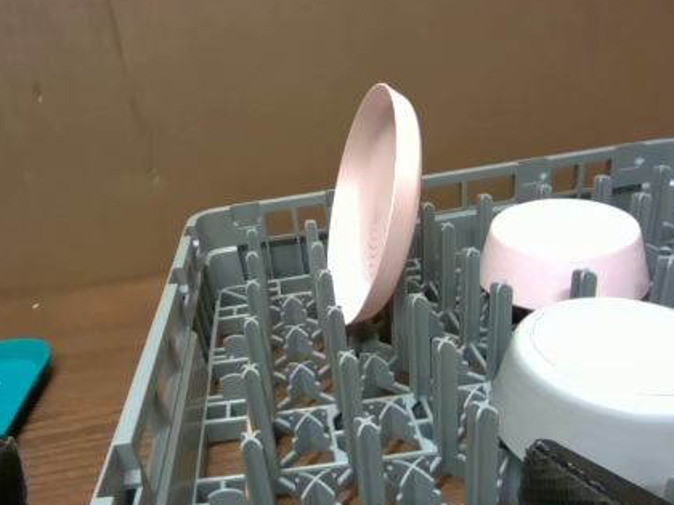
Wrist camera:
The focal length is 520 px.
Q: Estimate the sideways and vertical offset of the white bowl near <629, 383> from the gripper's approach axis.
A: right 15.6 cm; down 6.5 cm
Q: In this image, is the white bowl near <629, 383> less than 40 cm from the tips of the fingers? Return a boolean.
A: true
